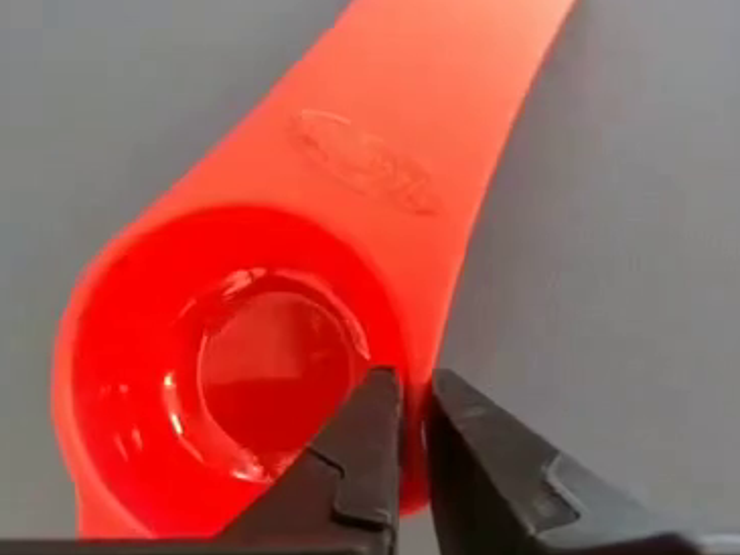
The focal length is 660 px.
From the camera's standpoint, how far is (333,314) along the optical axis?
0.122m

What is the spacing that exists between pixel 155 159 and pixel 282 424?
0.059 meters

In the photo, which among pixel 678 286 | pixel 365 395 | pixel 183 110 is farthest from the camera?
pixel 183 110

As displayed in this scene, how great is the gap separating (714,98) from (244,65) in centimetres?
8.7

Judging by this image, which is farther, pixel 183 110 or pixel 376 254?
pixel 183 110

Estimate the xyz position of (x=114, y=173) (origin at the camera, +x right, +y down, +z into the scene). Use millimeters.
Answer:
(-52, -21, 133)

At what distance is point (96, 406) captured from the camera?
0.364 feet

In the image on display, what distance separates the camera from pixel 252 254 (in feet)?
0.387

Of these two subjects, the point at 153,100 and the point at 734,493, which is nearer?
the point at 734,493

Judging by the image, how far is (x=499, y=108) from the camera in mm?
117

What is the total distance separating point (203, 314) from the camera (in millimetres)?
122

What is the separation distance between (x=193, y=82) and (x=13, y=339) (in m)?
0.064

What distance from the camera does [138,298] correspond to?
0.380 feet

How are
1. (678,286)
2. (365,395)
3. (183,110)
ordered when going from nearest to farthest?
(365,395) → (678,286) → (183,110)

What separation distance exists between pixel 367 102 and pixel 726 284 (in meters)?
0.069

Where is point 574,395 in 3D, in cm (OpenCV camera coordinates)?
(3.5, 2.0, 11.2)

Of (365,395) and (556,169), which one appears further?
(556,169)

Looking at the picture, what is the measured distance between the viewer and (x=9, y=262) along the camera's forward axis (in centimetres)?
13.3

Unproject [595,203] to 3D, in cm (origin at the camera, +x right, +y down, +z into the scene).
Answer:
(3.9, -1.3, 11.6)

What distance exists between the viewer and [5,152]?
0.139m

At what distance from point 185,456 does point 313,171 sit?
2.21 inches

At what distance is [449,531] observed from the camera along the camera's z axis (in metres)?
0.085

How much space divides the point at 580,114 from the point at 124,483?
102 mm
